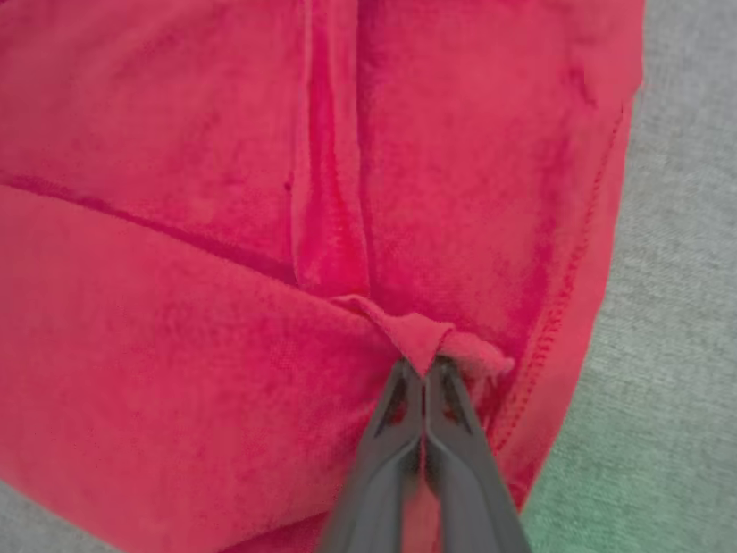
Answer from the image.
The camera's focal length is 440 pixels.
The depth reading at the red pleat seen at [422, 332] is 4.1 inches.
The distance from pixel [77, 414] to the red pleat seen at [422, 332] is 3.6 inches.
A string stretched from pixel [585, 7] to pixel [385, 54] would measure 2.5 inches.
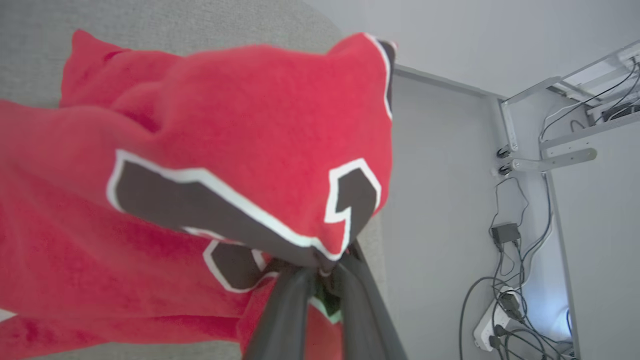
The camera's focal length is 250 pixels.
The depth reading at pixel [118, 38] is 8.5 inches.
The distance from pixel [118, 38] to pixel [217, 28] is 3.7 inches.
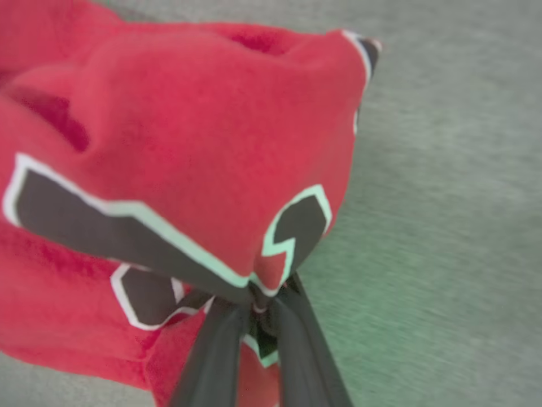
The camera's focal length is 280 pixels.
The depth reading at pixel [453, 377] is 4.7 inches.
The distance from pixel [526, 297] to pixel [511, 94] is 3.3 inches.
